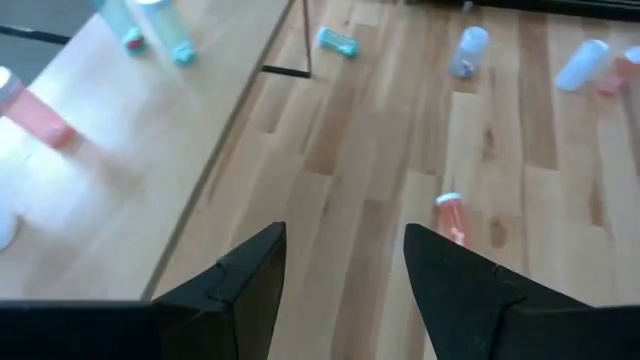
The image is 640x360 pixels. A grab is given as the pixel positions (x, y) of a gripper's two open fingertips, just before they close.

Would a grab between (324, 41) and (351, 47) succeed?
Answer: No

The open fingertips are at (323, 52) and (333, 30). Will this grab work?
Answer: Yes

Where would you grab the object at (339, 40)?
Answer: [[328, 57], [346, 31]]

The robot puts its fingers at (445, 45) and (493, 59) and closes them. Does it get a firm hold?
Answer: Yes

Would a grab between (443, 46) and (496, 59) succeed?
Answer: Yes

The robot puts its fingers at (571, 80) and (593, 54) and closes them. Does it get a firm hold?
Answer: Yes

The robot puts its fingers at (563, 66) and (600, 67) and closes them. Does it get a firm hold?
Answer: Yes

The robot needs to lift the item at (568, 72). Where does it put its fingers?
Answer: [[564, 58], [600, 74]]

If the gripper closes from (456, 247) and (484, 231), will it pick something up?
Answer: No

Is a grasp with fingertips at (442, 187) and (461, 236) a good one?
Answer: No

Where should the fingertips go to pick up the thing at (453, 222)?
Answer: [[437, 217], [465, 203]]

